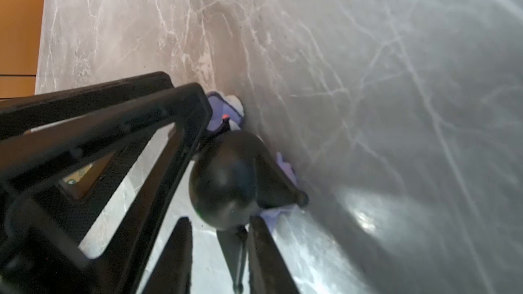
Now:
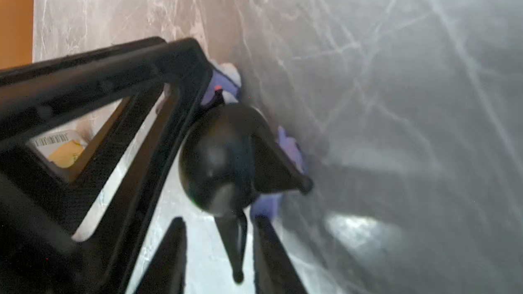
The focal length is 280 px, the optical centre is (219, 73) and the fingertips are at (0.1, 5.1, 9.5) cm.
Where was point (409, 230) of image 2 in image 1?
[383, 251]
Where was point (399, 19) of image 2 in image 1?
[380, 73]
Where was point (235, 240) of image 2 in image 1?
[235, 254]
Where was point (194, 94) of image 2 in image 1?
[196, 132]
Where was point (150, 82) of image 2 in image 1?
[160, 122]
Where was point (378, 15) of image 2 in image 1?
[364, 67]
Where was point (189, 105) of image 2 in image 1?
[191, 141]
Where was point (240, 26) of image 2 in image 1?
[245, 61]
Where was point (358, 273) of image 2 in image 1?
[341, 287]
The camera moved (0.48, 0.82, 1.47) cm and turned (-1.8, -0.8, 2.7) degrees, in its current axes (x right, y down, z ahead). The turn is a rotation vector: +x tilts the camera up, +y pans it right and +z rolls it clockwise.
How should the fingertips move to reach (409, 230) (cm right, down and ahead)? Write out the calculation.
Match in image 1: (383, 251)
Lens distortion: small
Corrected for the turn = (383, 251) rotated by (1.8, 0.8, -2.7) degrees = (393, 232)
Disparity in x = 393 - 409 = -16 px
Pixels from centre = 393 - 219 = 174 px
Depth = (focal length * move right - pixels from centre * move ahead) / disparity = (280 * 0.48 - 174 * 1.47) / (-16) = (134.4 - 255.78) / (-16) = -121.38 / (-16) = 7.6 cm
Right of the camera ~ 5.2 cm
Down from the camera ~ 4.0 cm
From the fingertips = (right, down, depth) - fingertips = (5.2, 4.0, 7.6) - (0.1, 5.1, 9.5) = (5.1, -1.1, -1.9) cm
Between the fingers? no
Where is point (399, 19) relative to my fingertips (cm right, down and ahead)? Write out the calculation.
Match in image 1: (380, 73)
Lens distortion: small, but non-square pixels can throw off triangulation
Depth by eye ~ 7.6 cm
Right of the camera = (x - centre x) * depth / focal length = (399 - 219) * 7.6 / 280 = 4.9 cm
Down from the camera = (y - centre y) * depth / focal length = (19 - 73) * 7.6 / 280 = -1.5 cm
From the fingertips = (right, down, depth) - fingertips = (4.9, -1.5, 7.6) - (0.1, 5.1, 9.5) = (4.8, -6.6, -1.9) cm
Between the fingers? no
